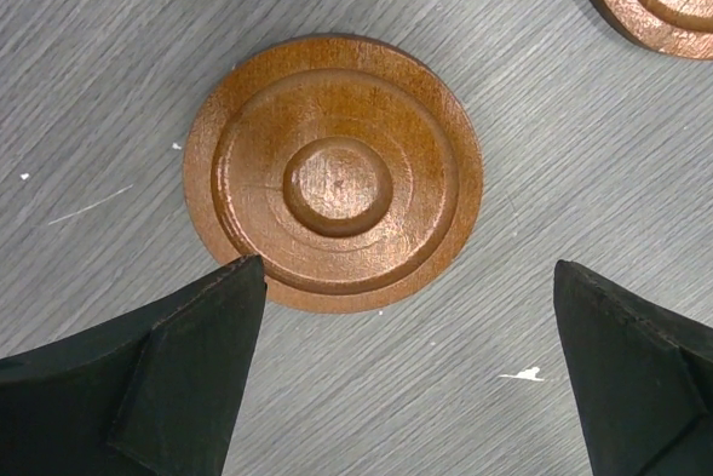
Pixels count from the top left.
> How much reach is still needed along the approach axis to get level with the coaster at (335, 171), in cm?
5.3 cm
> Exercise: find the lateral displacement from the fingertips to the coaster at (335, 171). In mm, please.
27 mm left
